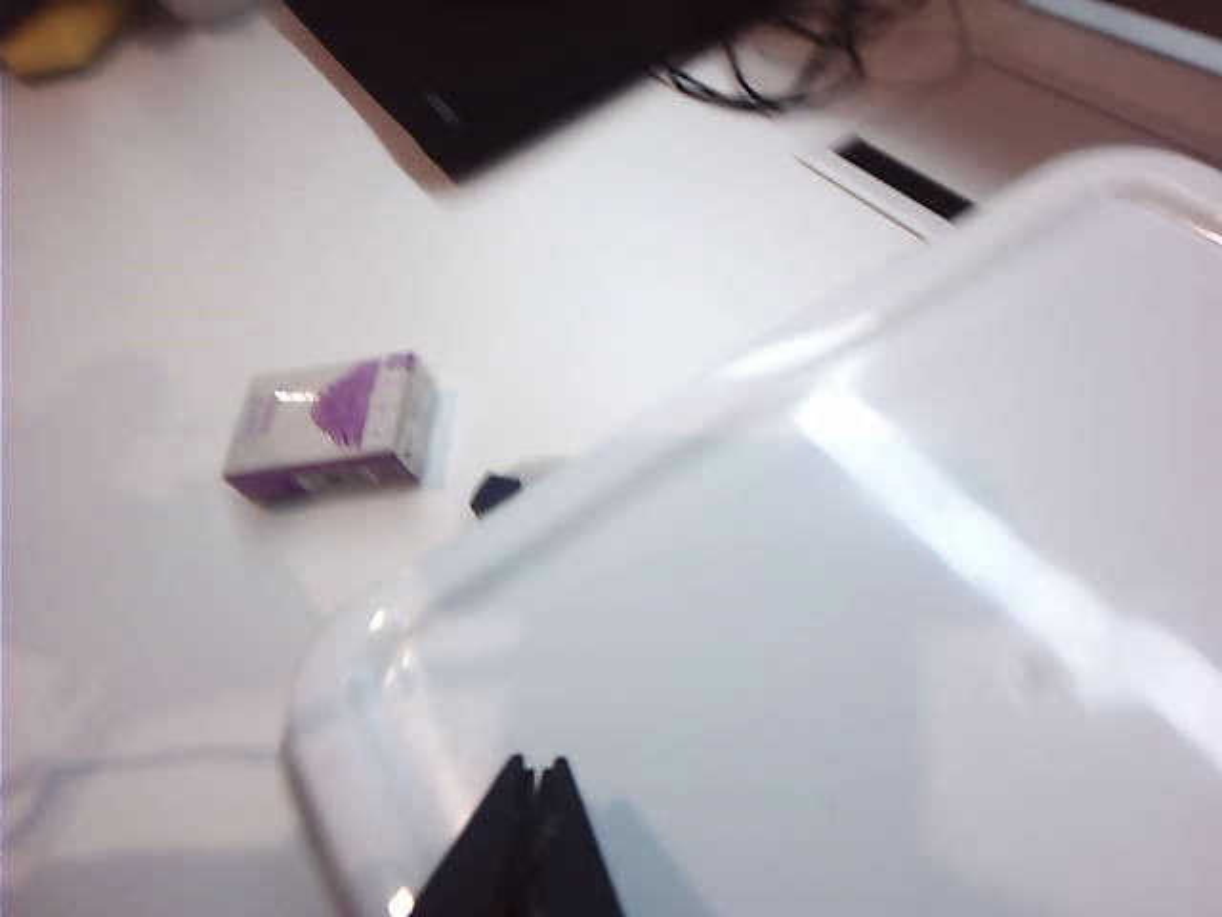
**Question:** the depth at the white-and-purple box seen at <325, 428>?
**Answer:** It's about 35.6 cm away.

